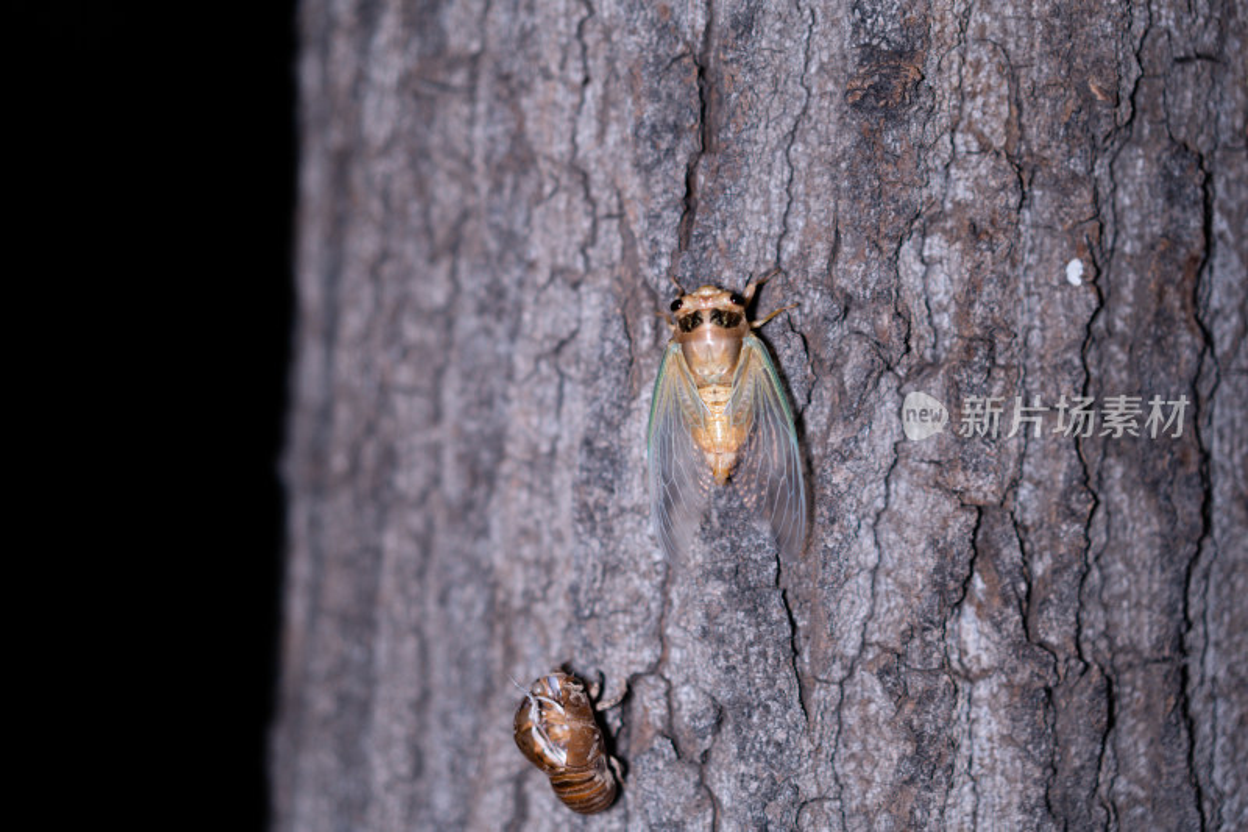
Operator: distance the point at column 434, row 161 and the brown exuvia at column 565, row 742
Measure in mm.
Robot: About 118mm, straight-line.
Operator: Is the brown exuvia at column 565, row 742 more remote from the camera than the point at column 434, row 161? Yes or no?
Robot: No
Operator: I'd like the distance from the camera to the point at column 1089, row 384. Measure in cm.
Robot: I'd estimate 17.4cm.
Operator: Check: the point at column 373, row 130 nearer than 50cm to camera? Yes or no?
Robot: Yes
